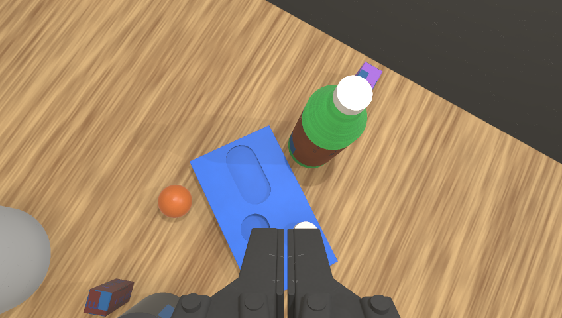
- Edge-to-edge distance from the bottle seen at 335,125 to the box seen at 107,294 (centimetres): 24.5
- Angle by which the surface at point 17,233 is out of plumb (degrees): 3
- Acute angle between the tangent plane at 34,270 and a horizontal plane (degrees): 86
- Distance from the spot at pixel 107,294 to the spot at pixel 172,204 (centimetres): 11.0
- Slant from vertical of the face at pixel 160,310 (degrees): 0
